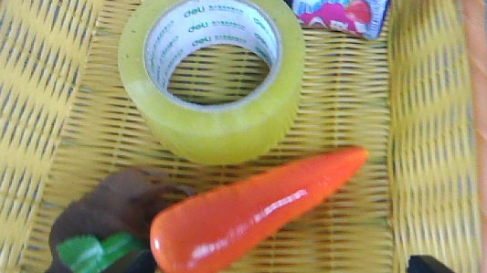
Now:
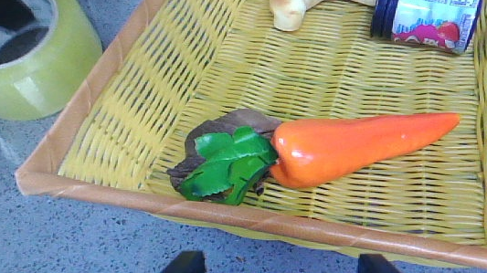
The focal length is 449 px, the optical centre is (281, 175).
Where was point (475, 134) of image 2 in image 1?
[386, 164]
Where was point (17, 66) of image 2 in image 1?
out of view
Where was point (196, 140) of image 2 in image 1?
[59, 247]
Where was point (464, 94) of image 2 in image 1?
[376, 106]
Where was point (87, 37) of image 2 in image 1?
out of view
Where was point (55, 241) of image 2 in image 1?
out of view
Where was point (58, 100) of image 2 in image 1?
out of view
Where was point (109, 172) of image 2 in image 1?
out of view
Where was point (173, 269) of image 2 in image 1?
on the gripper
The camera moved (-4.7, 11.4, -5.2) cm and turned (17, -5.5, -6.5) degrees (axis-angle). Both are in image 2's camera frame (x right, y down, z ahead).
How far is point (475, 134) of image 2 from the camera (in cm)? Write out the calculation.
In image 1: (386, 164)
Lens distortion: small
Without the rotation = (386, 164) rotated by (-17, 5.5, 6.5) degrees = (431, 318)
Disparity in y = 318 - 134 = 184 px
Pixels from centre = 318 - 175 = 143 px
Depth = (focal length * move down - pixels from centre * move ahead) / disparity = (449 * 11.4 - 143 * (-5.2)) / 184 = (5118.6 - (-743.6)) / 184 = 5862.2 / 184 = 31.9 cm
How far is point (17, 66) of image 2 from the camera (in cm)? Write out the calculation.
In image 1: out of view, so can't triangulate
Depth ~ 32.2 cm
